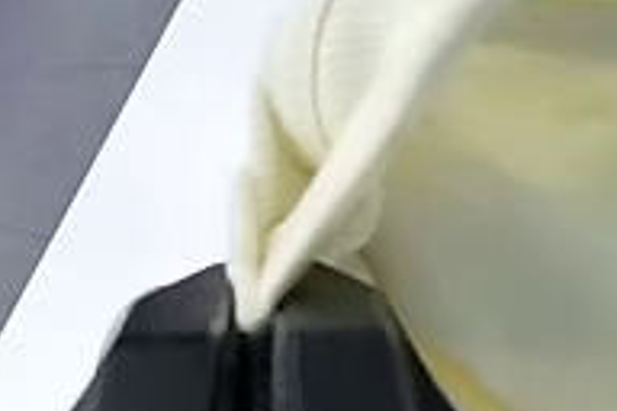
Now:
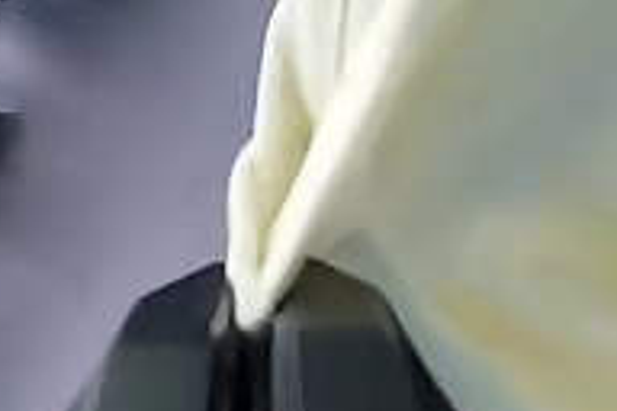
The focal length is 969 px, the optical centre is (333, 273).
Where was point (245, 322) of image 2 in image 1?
on the gripper
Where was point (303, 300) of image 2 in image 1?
on the gripper
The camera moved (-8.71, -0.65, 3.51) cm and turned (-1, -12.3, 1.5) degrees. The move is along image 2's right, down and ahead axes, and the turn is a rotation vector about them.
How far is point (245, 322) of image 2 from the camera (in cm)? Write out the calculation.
In image 1: it moves with the camera, so can't triangulate
Depth by eye ≈ 8.0 cm
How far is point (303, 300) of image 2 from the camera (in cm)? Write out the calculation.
In image 1: it moves with the camera, so can't triangulate
Depth by eye ≈ 7.9 cm
